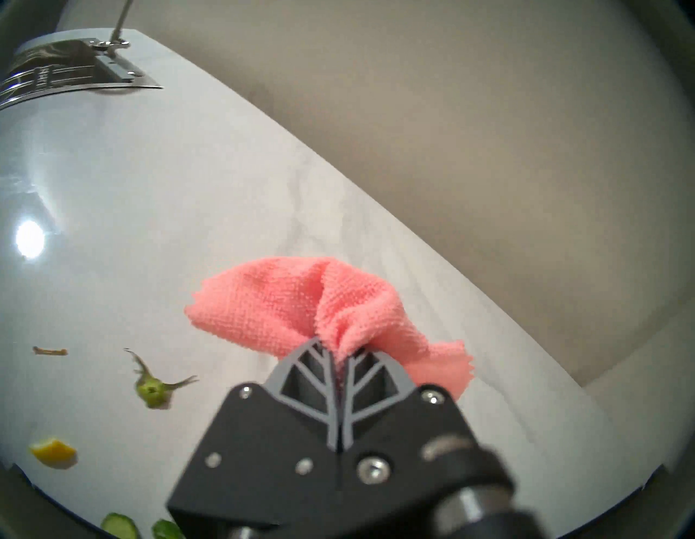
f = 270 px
> Distance between the surface at 345,315 and the surface at 248,130 please
Options: 63.3 cm | 11.0 cm | 35.3 cm | 19.7 cm
63.3 cm
> What's the depth of the surface at 345,315 in this frame?
Options: 10.4 cm | 5.3 cm
10.4 cm
> Which is closer: the surface at 161,50, the surface at 248,130?
Options: the surface at 161,50 | the surface at 248,130
the surface at 248,130
> The surface at 244,303 is it farther from camera than the surface at 441,43?
Options: Yes | No
No
> Estimate how far from the lens the surface at 174,393 is.
Options: 8.8 cm | 18.8 cm | 40.3 cm
18.8 cm
> How far away does the surface at 391,91 sit from the point where this was shot?
Options: 71.0 cm | 35.2 cm
71.0 cm
> What's the length of the vector from the surface at 174,393 to the surface at 441,43?
Options: 89.8 cm | 141.5 cm | 56.9 cm
89.8 cm
